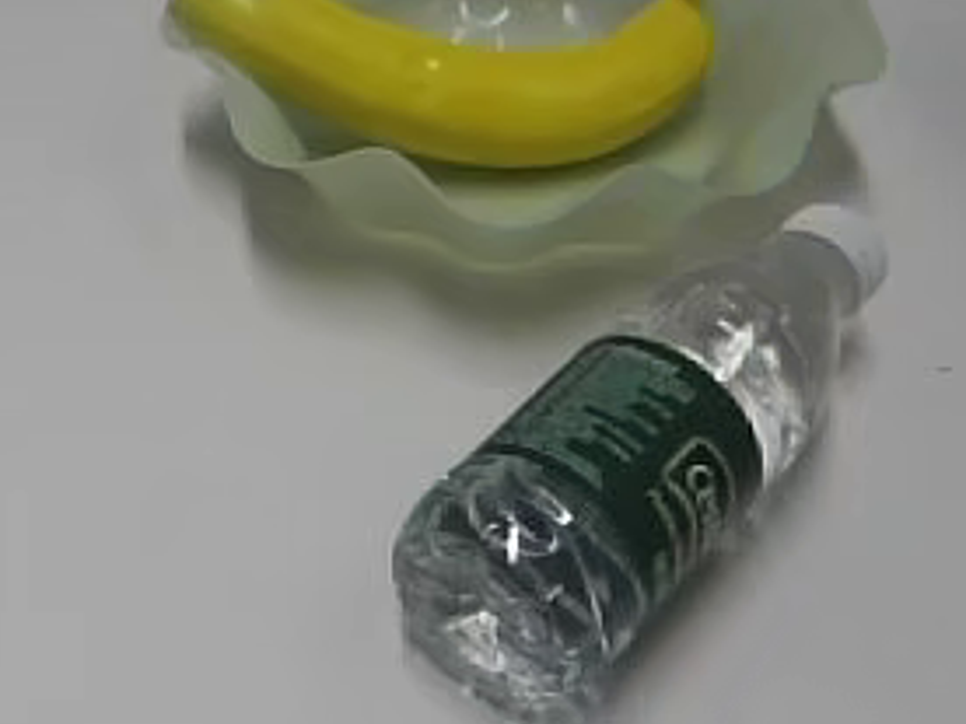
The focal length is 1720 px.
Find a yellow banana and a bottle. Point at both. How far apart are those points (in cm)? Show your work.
Yellow banana: at (435, 99), depth ~ 52.9 cm
Bottle: at (558, 536), depth ~ 39.3 cm
Difference across the image ~ 13.2 cm
Depth difference = 52.9 - 39.3 = 13.6 cm
Straight-line distance = sqrt(difference across the image**2 + depth difference**2) = sqrt(13.2**2 + 13.6**2) = 19.0 cm
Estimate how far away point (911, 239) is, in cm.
53.4
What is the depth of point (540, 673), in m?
0.411
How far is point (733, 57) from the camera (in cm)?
56.4
